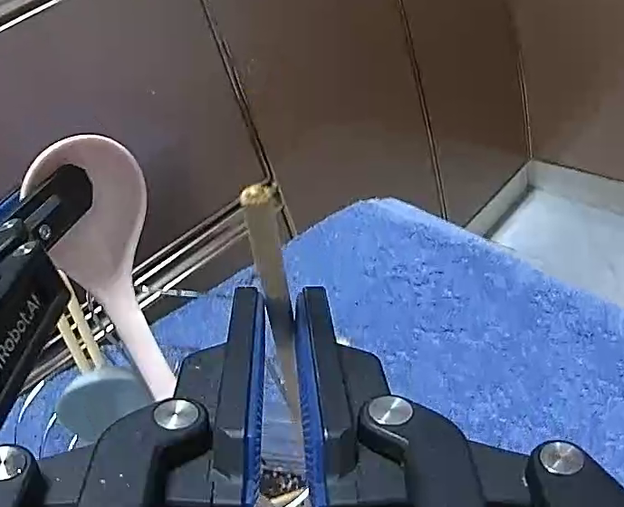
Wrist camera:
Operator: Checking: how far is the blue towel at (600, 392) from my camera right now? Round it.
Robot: Approx. 30cm.
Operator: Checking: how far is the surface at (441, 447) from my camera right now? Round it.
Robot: Approx. 8cm.
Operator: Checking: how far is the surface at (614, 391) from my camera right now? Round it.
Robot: Approx. 30cm.
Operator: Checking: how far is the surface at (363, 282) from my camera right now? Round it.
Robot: Approx. 44cm.
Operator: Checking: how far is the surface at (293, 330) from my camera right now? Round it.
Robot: Approx. 13cm.
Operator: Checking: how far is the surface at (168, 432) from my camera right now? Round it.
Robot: Approx. 8cm.
